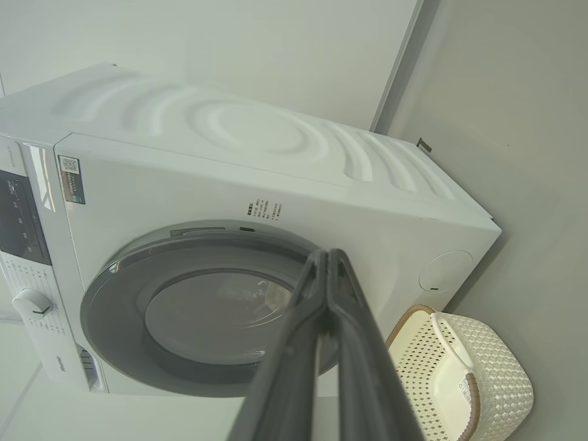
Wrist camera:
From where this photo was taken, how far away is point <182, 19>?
That's 82.1 cm.

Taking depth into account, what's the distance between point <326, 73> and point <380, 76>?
About 17.5 cm apart.

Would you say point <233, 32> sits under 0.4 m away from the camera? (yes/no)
No

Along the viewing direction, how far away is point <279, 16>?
The depth is 85.3 cm.

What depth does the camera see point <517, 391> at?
Roughly 37.7 cm from the viewpoint.

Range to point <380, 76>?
About 93.4 cm from the camera.

